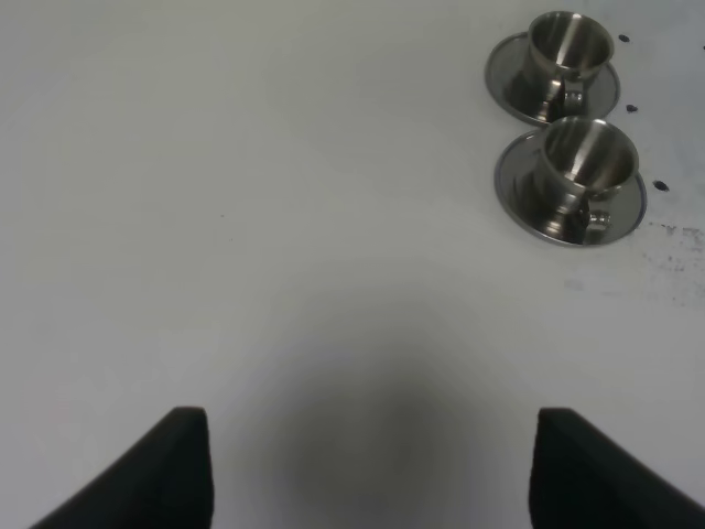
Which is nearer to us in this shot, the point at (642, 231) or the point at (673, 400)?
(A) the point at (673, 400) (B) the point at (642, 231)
(A)
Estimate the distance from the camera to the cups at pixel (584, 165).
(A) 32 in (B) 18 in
(B)
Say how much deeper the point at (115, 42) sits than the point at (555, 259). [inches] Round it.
3 in.
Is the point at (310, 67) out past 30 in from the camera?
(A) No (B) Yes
(A)
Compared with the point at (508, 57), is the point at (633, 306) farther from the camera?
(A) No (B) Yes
(A)
